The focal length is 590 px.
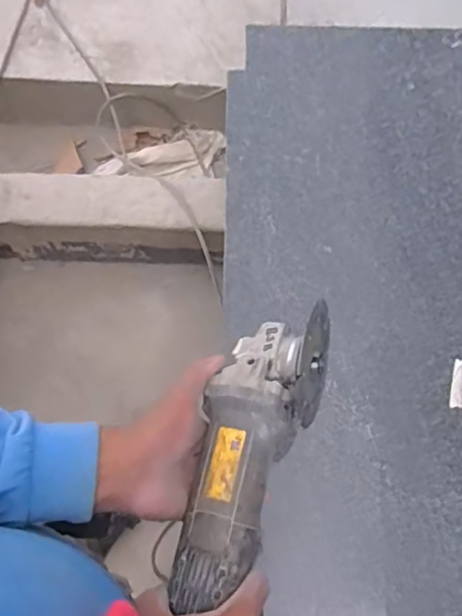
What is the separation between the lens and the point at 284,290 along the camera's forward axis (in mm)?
687

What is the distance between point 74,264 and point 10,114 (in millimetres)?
465

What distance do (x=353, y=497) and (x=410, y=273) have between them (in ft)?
0.89

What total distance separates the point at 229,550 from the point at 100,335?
43.69 inches

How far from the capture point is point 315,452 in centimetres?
62.2

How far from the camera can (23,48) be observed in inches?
62.25

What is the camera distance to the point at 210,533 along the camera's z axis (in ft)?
1.40

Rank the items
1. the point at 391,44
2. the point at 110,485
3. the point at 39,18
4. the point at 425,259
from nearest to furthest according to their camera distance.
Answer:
the point at 110,485
the point at 425,259
the point at 391,44
the point at 39,18

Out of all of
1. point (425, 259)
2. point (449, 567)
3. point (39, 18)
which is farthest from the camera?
point (39, 18)

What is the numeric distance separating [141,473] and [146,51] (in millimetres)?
1413

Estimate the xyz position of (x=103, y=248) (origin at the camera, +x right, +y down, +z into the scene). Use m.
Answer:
(-0.307, -0.138, 1.461)

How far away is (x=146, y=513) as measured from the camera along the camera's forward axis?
1.384 ft

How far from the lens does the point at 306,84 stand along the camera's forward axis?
0.79 metres

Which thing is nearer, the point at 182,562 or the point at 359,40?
the point at 182,562

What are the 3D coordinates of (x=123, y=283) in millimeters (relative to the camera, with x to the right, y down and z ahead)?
(-273, -56, 1528)

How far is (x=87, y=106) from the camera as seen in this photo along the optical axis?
1.64 meters

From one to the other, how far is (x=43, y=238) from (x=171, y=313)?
34.8 centimetres

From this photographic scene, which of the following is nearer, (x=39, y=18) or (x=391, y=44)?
(x=391, y=44)

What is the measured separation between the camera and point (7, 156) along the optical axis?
5.599 ft

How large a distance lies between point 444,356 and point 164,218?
0.84 m

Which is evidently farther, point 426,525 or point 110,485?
point 426,525

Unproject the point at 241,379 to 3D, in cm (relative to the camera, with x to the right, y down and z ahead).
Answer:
(0.9, 5.8, 46.3)

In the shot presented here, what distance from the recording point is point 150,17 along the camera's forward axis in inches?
62.03
